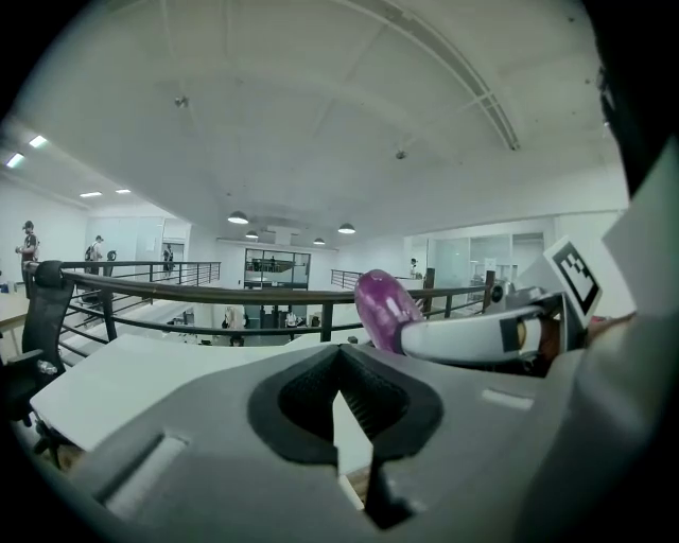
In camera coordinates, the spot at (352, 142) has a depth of 9.3 ft.
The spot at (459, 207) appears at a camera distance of 10.2 ft.
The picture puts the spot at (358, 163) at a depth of 11.5 ft.
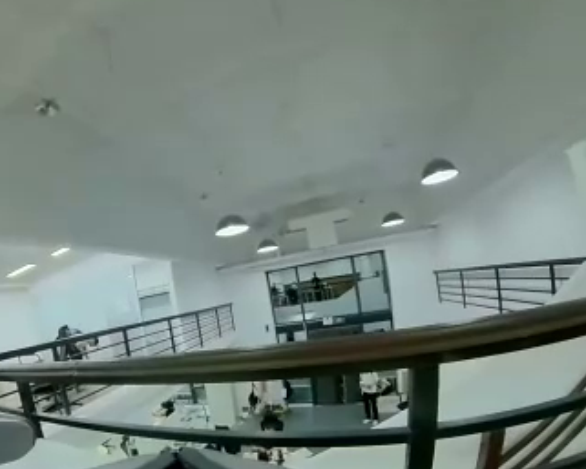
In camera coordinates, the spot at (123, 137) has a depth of 11.1 ft.
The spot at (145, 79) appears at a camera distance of 9.1 ft.
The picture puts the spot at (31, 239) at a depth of 7.3 ft.
